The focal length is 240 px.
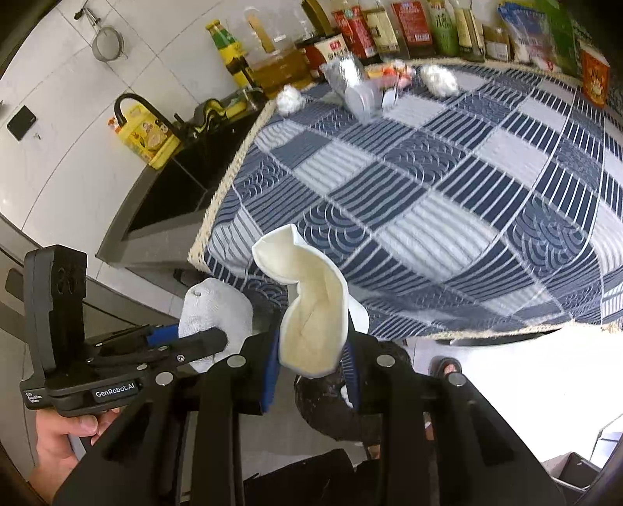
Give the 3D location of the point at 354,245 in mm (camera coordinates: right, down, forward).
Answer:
(38, -10, 198)

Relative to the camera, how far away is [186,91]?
543 mm

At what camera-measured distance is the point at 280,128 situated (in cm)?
36.3

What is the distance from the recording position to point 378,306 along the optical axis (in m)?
0.324

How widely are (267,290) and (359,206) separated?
158 mm

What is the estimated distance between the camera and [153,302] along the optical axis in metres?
0.683

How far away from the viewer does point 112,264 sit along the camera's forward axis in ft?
1.692

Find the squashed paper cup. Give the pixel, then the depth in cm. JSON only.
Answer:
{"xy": [311, 311], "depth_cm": 10.2}

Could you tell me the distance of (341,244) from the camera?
0.204 meters

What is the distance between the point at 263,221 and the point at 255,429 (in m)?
1.161

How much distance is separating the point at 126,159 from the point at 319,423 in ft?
3.062

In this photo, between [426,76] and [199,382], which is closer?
[199,382]

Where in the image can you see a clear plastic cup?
[364,99]

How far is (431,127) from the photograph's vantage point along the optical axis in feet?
0.742

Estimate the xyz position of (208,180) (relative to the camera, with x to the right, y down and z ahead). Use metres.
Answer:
(-0.337, -0.262, 0.726)

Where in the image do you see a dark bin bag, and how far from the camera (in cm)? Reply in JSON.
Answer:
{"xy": [331, 405], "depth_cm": 49.8}

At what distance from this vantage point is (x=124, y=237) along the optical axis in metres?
0.523

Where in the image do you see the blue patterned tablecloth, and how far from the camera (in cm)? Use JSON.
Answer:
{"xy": [447, 187], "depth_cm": 18.4}

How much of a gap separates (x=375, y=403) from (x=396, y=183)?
0.647 ft

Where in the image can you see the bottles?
[409, 27]

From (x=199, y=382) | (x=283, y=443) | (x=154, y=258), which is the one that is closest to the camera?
(x=199, y=382)

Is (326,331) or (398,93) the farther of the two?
(398,93)
